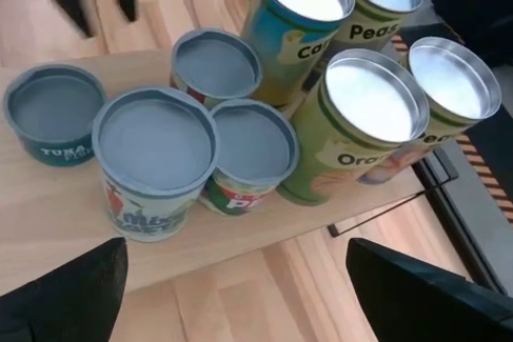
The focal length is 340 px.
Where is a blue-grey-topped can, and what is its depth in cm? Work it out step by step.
Position in the image: (55, 95)
Endpoints: (39, 160), (62, 65)
Apparent span = √((62 − 39)² + (160 − 65)²) = 98 px
Actual span ≈ 6.8 cm
Distance from the camera = focal length × actual span ÷ apparent span = 340 × 6.8 ÷ 98 = 23.6 cm
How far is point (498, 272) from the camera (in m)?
1.495
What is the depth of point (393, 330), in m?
0.086
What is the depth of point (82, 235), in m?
0.226
